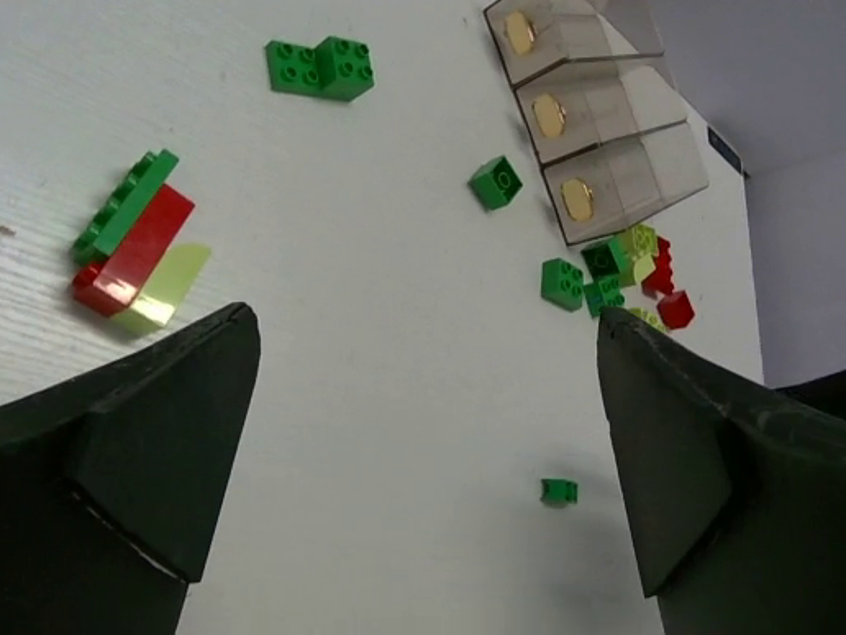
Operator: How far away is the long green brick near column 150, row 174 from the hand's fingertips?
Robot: roughly 226 millimetres
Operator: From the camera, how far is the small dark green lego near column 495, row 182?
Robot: roughly 524 millimetres
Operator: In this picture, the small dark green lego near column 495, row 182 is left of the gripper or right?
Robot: right
